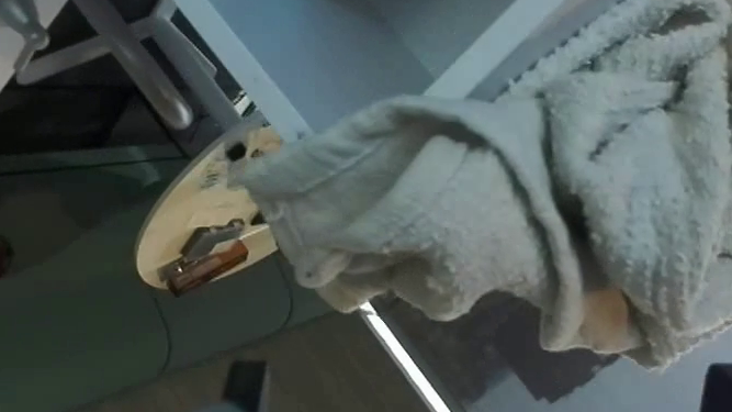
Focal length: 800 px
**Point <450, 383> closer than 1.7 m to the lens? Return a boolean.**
False

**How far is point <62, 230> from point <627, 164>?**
The distance of point <62, 230> from point <627, 164> is about 2404 mm.

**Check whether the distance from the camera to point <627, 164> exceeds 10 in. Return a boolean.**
False

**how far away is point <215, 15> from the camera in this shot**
Point <215, 15> appears at a camera distance of 243 mm.

